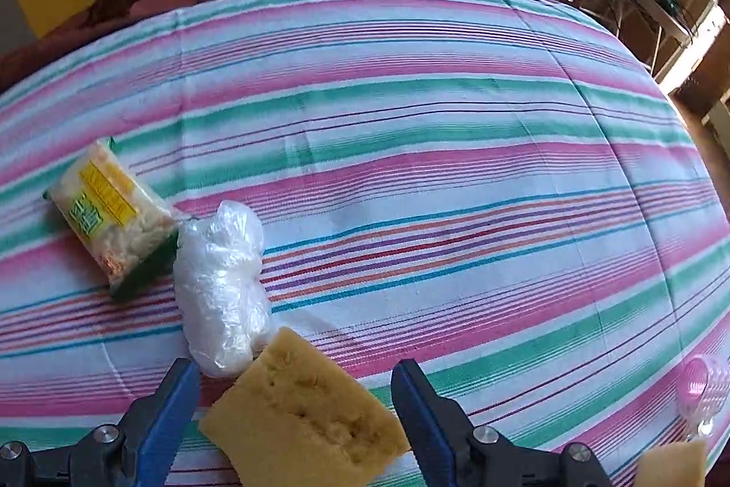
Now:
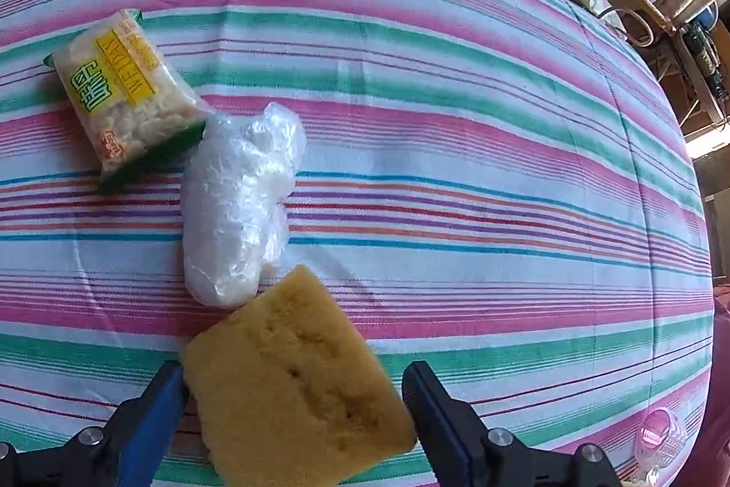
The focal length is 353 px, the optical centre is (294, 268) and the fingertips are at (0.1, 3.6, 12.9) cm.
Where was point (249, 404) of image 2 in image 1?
[271, 446]
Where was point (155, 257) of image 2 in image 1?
[170, 346]
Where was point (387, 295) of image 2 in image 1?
[368, 335]
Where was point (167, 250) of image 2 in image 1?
[178, 338]
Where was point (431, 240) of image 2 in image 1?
[399, 276]
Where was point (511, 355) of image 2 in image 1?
[506, 358]
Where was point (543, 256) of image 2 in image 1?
[519, 255]
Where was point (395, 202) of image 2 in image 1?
[358, 252]
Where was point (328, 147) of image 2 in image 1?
[289, 221]
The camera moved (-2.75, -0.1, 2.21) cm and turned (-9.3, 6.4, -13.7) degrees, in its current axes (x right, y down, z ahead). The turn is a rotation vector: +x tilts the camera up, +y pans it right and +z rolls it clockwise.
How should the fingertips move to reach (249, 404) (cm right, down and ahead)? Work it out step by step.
Match in image 1: (271, 446)
Lens distortion: too large to triangulate
Estimated depth ~ 9.7 cm
Right of the camera ~ -1.3 cm
Down from the camera ~ 4.0 cm
From the fingertips = (right, down, depth) - fingertips = (-1.3, 4.0, 9.7) - (0.1, 3.6, 12.9) = (-1.4, 0.4, -3.2) cm
Between the fingers? maybe
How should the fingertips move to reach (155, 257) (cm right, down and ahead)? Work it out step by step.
Match in image 1: (170, 346)
Lens distortion: too large to triangulate
Estimated depth ~ 13.6 cm
Right of the camera ~ -5.7 cm
Down from the camera ~ -0.4 cm
From the fingertips = (right, down, depth) - fingertips = (-5.7, -0.4, 13.6) - (0.1, 3.6, 12.9) = (-5.8, -4.0, 0.7) cm
Between the fingers? no
